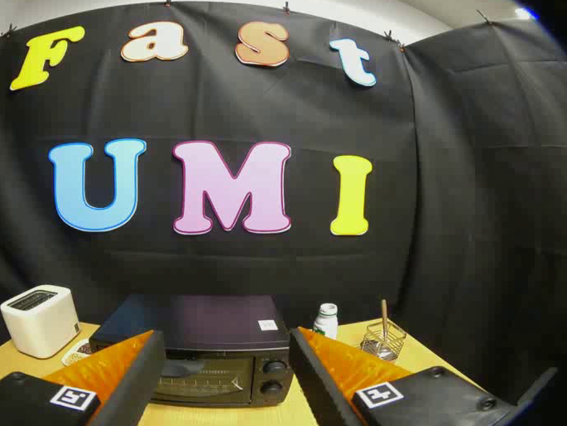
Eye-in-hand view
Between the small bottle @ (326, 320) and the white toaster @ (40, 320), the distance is 643 mm.
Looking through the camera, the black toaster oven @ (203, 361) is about 337 mm away.
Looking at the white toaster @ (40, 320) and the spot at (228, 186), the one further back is the spot at (228, 186).
